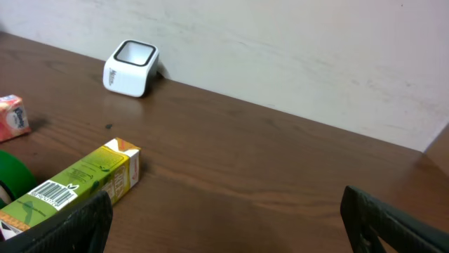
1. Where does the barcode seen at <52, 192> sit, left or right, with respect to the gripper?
From what I can see, left.
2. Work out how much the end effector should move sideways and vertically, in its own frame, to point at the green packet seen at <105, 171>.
Move the gripper 12.0 centimeters to the left and 6.8 centimeters down.
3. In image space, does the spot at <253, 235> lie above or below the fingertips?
In the image, the spot at <253, 235> is below the fingertips.
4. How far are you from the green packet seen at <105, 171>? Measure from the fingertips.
Estimated at 18.1 centimeters.
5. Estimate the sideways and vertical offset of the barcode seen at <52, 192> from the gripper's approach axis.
To center the barcode seen at <52, 192> on the tool axis, the gripper moves 14.8 centimeters to the left and 6.4 centimeters down.
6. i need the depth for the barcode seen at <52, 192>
Close to 19.6 centimeters.
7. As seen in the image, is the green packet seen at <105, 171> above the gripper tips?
Yes.
